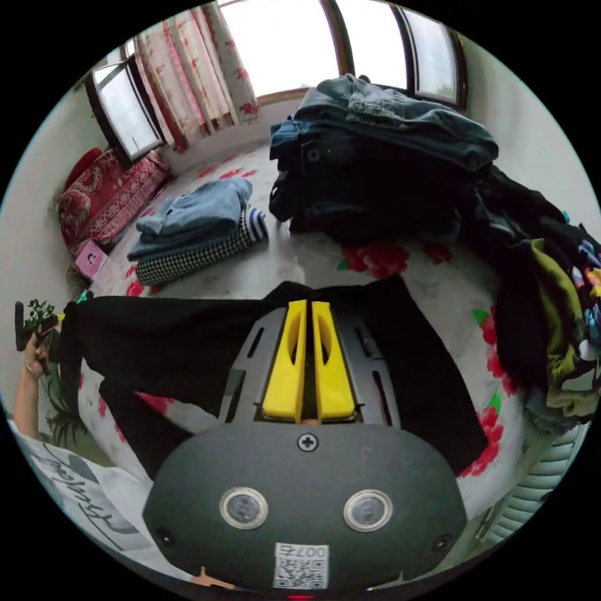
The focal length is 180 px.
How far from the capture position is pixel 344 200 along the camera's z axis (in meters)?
0.320

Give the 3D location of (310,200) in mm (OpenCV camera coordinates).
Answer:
(18, -239, 348)

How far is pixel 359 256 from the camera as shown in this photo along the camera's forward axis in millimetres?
383

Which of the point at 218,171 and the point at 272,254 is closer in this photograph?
the point at 272,254

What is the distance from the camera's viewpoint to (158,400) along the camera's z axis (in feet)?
0.959

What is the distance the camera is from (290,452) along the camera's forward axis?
4.1cm

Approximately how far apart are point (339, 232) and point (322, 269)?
0.106 meters

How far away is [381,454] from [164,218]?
1.893 feet

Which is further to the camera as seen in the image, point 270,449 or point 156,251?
point 156,251

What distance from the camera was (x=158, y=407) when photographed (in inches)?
11.22

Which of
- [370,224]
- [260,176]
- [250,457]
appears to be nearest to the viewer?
[250,457]

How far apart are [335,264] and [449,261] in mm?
297

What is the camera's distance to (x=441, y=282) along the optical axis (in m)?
0.321

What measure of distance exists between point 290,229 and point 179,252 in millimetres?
303

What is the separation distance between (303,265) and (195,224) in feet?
0.897

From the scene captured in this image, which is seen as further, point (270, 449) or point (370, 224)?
point (370, 224)

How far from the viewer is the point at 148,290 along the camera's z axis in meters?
0.472

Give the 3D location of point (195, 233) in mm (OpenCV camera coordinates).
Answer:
(-251, -176, 352)

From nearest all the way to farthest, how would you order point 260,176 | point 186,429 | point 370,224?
point 186,429 < point 370,224 < point 260,176

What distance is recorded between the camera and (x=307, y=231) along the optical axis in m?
0.440

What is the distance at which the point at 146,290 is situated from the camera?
47.5cm

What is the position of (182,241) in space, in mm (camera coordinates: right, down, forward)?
(-297, -166, 362)
